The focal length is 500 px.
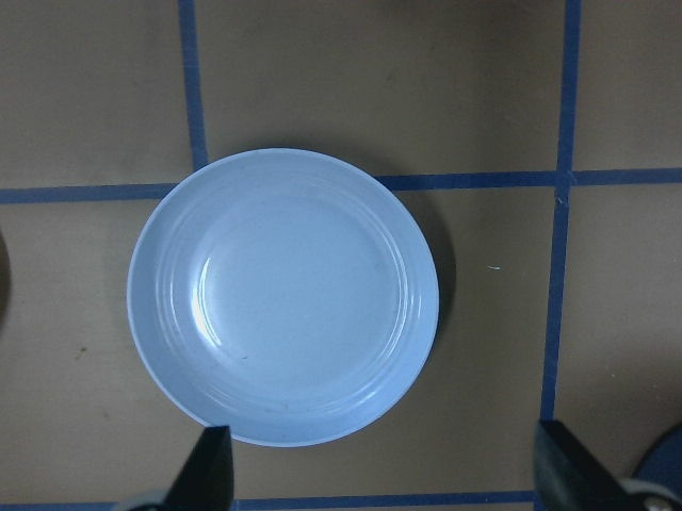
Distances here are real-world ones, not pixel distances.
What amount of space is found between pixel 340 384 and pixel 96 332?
6.91 inches

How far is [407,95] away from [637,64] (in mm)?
147

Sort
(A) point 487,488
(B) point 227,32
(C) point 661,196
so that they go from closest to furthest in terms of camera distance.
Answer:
(B) point 227,32 < (C) point 661,196 < (A) point 487,488

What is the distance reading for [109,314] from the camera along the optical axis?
34.6 centimetres

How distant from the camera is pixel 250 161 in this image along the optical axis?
308 mm

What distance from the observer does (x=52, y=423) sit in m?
0.362

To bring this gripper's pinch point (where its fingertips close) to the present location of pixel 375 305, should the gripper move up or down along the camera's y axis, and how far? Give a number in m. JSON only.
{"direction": "up", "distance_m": 0.024}

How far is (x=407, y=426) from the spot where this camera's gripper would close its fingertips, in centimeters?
21.7

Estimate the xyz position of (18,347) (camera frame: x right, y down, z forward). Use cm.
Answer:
(-23.0, 6.5, 35.0)

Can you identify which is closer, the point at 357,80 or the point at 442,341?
the point at 357,80

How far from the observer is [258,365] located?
34.8 centimetres

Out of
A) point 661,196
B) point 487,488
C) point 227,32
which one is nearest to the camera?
point 227,32

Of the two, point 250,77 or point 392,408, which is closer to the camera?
point 250,77

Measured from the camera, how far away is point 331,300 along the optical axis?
1.110 ft

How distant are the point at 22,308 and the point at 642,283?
1.409 feet

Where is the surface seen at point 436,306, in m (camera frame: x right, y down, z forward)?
(0.060, 0.033, 0.321)

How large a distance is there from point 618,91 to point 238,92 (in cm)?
24.3

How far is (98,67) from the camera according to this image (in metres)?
0.312

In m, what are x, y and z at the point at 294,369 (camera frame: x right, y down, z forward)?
(-0.034, 0.080, 0.348)

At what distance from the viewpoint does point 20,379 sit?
1.164ft

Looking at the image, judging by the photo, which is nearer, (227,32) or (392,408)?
(227,32)

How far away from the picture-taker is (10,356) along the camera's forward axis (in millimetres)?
351

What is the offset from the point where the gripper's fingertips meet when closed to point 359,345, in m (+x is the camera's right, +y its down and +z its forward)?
(0.000, 0.005, 0.184)

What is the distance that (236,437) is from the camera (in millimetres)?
338

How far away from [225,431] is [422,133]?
0.238m

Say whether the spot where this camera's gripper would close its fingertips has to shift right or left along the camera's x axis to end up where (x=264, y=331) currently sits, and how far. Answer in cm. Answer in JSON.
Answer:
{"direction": "left", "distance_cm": 6.6}

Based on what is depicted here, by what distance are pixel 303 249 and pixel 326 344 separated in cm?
6.9
